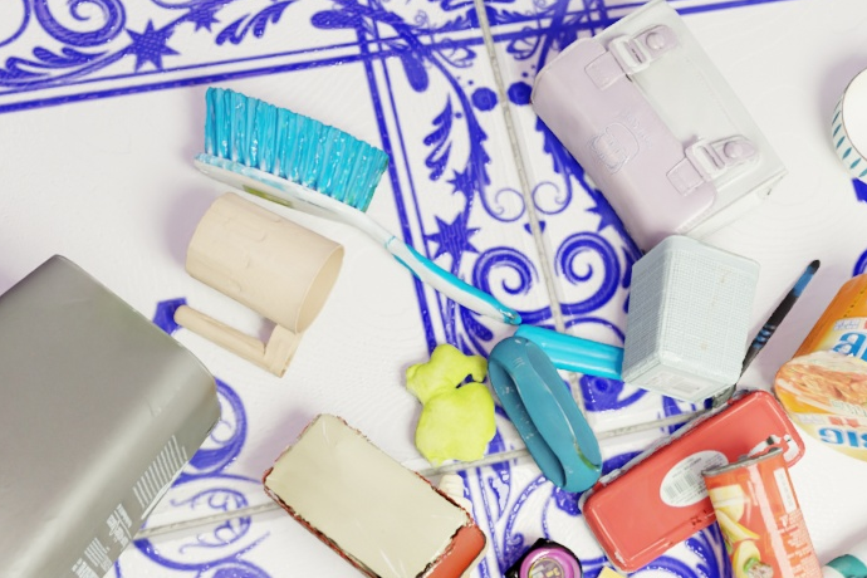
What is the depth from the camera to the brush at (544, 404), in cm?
95.6
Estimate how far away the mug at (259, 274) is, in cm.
95.5
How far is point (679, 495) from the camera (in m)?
0.968
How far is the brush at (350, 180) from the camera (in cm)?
99.3
